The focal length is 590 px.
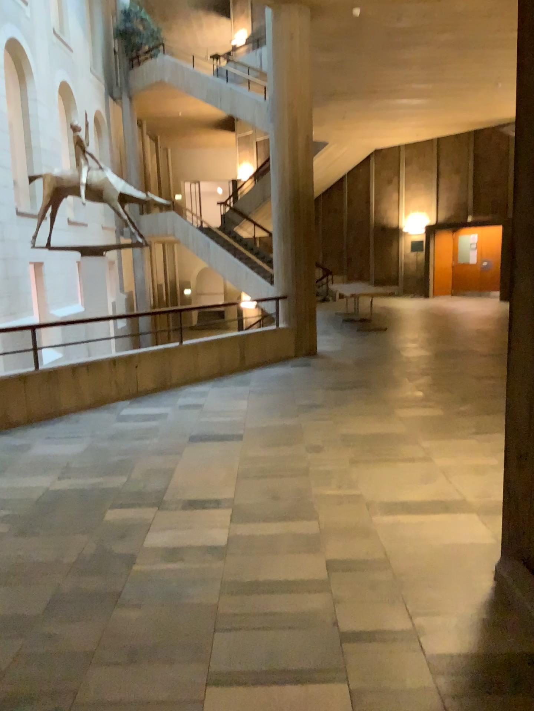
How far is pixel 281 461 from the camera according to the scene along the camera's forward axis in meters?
4.34

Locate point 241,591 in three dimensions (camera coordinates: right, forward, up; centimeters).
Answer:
(-12, 267, -107)

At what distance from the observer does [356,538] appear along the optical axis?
10.3 feet

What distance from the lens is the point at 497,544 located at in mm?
2957

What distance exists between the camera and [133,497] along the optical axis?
376 centimetres

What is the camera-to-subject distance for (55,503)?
12.2ft

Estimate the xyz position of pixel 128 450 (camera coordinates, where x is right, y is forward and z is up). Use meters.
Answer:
(-1.11, 4.68, -0.76)

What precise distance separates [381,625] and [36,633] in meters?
1.41

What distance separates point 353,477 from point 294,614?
158cm

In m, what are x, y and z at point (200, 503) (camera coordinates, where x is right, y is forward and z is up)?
(-0.42, 3.65, -0.92)

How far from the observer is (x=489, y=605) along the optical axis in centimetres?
250

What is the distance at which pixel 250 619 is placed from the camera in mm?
2463

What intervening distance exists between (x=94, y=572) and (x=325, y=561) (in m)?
1.13

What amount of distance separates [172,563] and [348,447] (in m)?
2.01

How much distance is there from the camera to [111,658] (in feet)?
7.41

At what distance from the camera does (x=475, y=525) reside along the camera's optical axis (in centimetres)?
324
